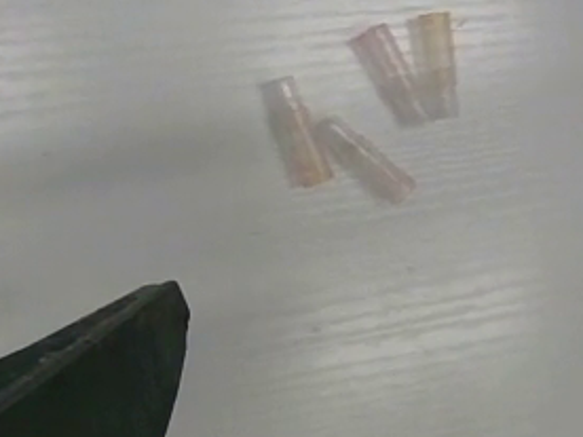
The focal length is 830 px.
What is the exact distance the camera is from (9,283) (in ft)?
0.78

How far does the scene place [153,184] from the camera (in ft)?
0.80

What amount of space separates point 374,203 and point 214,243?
0.05 metres

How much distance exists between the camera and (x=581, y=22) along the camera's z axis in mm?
268

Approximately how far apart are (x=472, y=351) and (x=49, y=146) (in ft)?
0.47

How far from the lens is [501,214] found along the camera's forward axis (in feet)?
0.88

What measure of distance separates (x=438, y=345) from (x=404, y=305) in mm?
18

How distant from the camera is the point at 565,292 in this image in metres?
0.28

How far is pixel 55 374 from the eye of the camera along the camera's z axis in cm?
10.8

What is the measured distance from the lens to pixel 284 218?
0.25 m

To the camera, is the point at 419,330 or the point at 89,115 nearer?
the point at 89,115

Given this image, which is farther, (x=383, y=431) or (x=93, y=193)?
(x=383, y=431)

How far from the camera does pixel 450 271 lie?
0.27m

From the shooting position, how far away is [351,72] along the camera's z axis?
25.2 centimetres

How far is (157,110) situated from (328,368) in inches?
3.66

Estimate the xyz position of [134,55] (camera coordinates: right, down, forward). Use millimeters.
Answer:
(-42, -45, 239)

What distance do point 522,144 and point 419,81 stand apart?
1.67 inches

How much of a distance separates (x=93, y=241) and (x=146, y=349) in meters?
0.11

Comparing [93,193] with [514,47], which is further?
[514,47]

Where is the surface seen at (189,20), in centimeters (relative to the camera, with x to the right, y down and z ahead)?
(-2.8, -5.6, 24.1)

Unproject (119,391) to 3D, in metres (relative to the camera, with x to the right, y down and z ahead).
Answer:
(-0.025, 0.025, 0.128)
